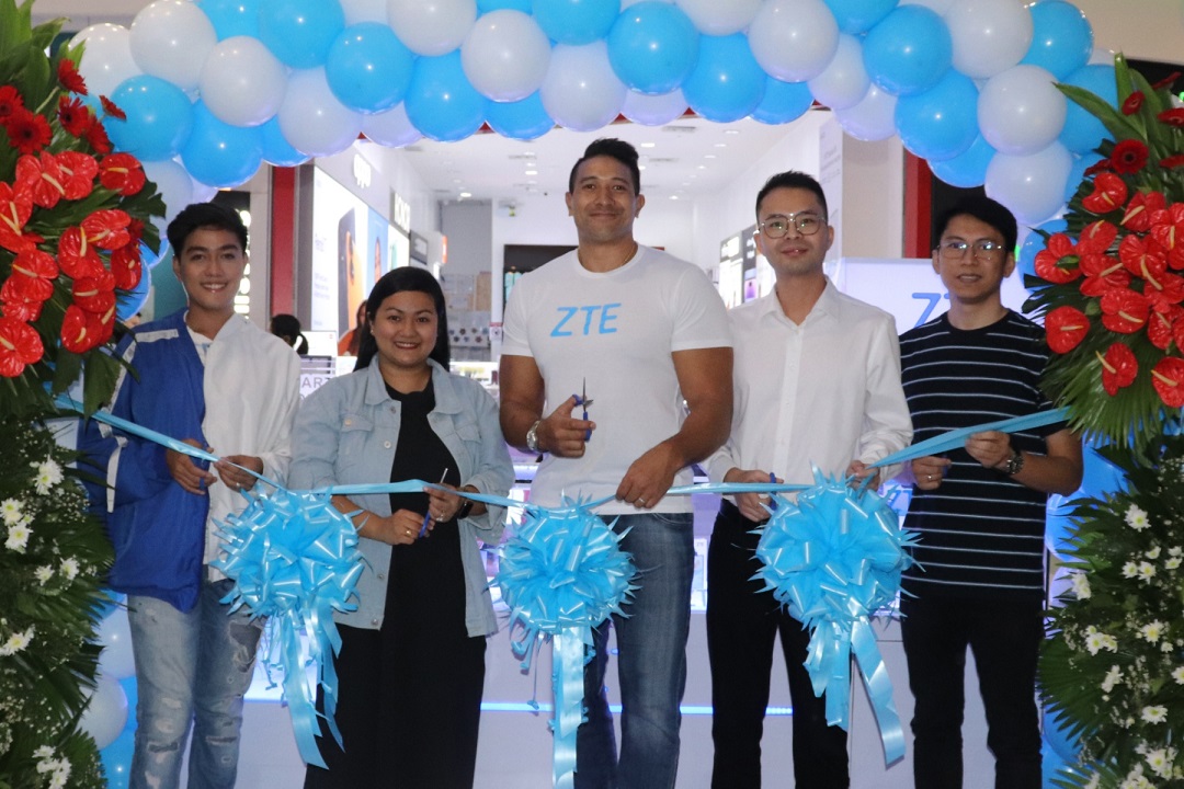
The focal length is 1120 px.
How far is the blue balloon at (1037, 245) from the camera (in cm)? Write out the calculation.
Edges: (1060, 218), (1021, 274)
Actual size: about 18.5 cm
Size in the image = sqrt((1060 - 1021)^2 + (274 - 218)^2) = 68 px
Depth = focal length * actual size / size in the image = 1120 * 18.5 / 68 = 304.7 cm
